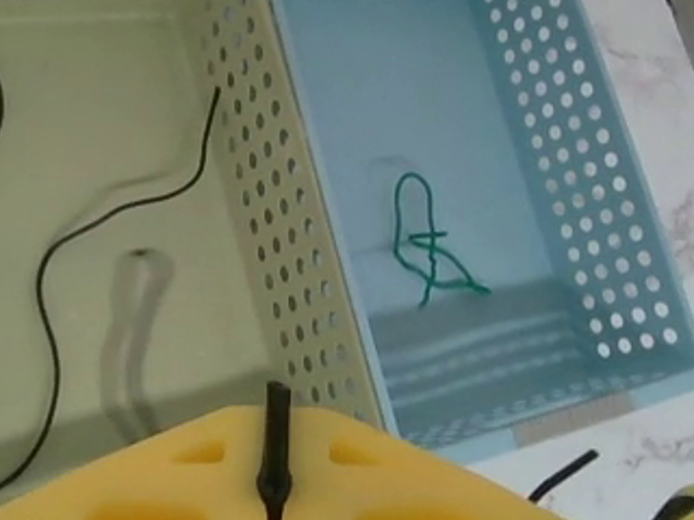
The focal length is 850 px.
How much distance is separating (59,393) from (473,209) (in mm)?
271

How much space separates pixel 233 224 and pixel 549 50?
22.9 cm

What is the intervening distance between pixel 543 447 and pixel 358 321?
0.641ft

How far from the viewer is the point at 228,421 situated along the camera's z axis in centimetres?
8.7

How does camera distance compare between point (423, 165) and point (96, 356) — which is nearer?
point (96, 356)

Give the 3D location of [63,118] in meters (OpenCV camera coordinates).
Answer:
(-0.143, -0.071, 0.413)

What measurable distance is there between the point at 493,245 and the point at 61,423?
0.278m

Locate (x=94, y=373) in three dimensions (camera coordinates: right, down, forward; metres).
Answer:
(-0.118, 0.053, 0.392)

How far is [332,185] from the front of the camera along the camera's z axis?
48.3 cm

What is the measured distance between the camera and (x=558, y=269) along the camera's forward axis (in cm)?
54.5

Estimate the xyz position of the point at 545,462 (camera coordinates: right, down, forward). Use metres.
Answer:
(0.114, 0.116, 0.512)

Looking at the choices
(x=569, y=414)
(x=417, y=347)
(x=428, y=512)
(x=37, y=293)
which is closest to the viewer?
(x=428, y=512)

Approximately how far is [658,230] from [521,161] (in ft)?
0.340

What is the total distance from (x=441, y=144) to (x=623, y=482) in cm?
23.2

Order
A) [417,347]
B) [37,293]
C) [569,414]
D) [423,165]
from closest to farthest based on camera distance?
[37,293]
[569,414]
[417,347]
[423,165]

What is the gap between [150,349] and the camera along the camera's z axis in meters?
0.408

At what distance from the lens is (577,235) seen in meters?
0.529

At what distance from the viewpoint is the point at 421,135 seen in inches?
20.59

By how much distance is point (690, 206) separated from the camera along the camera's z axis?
2.078 feet

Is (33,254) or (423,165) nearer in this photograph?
(33,254)

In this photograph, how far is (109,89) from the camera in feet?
1.405

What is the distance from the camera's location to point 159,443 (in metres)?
0.082

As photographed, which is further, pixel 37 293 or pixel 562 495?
pixel 562 495
